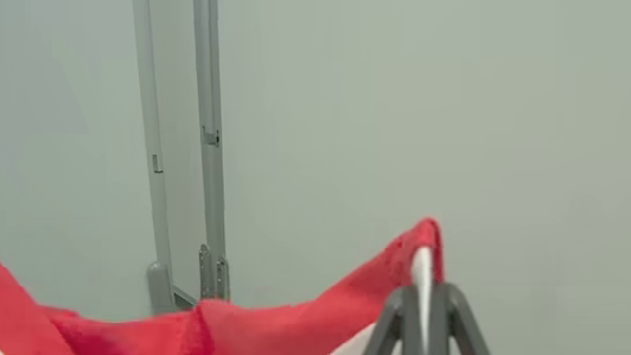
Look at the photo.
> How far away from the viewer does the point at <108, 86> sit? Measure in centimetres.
107.6 centimetres
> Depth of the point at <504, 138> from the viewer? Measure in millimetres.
711 millimetres
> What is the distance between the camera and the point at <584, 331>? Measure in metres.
0.654 metres
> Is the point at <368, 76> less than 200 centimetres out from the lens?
yes
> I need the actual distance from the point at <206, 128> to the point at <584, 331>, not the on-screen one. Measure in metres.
0.797 metres
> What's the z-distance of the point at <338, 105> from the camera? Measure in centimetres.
92.9 centimetres
